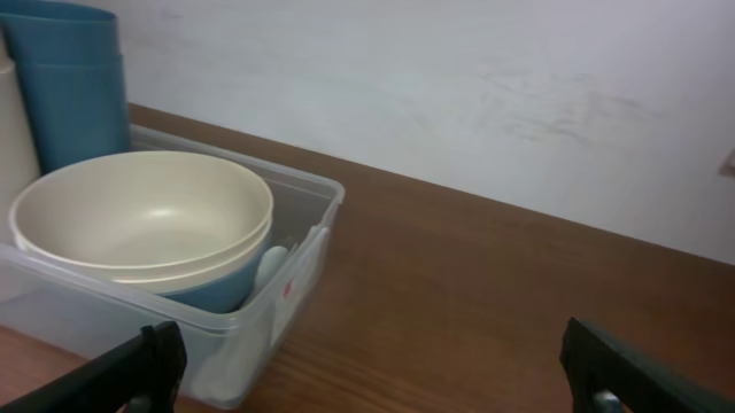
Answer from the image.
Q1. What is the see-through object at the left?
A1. It is a clear plastic bin.

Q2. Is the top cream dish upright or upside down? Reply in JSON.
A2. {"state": "upright"}

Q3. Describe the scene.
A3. A clear plastic bin holding stacked dishes sits at the left of a brown wooden surface. Much of the surface is empty, with a pale wall behind it. Two dark gripper fingers show at the lower edges of the view.

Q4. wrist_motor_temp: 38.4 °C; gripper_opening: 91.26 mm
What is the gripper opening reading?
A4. The gripper opening reads 91.26 mm.

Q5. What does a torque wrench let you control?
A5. It lets you control how much turning force is applied to a fastener.

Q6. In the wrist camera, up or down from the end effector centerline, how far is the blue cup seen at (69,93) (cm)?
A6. Shift 3.2 cm up to line up.

